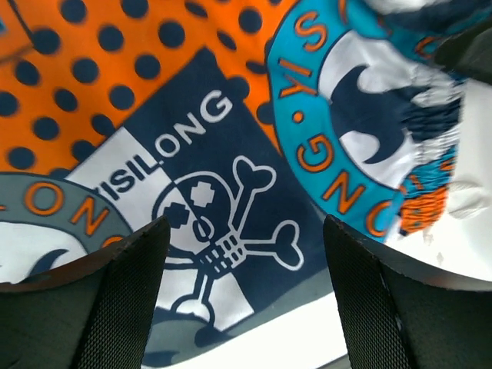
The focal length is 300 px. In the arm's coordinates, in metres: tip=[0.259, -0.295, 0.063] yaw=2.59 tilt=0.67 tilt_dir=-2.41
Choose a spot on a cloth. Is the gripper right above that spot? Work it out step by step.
Cloth: at (244, 119)
Where the gripper would land: (233, 203)
Error right in the image ≈ 0.008 m
Error up in the image ≈ 0.048 m
Image right, in the arm's axes = (cos(yaw), sin(yaw)) = (cos(2.59), sin(2.59)) = (-0.852, 0.524)
Image up, in the arm's axes = (-sin(yaw), cos(yaw)) = (-0.524, -0.852)
Move = error right × image right + error up × image up = 0.008 × (-0.852, 0.524) + 0.048 × (-0.524, -0.852) = (-0.032, -0.037) m
New position = tip + move = (0.259, -0.295) + (-0.032, -0.037) = (0.227, -0.332) m
Length of the move = √((-0.032)² + (-0.037)²) = 0.049 m
Lined up (within 0.02 m)? 0.049 ≥ 0.02, so no
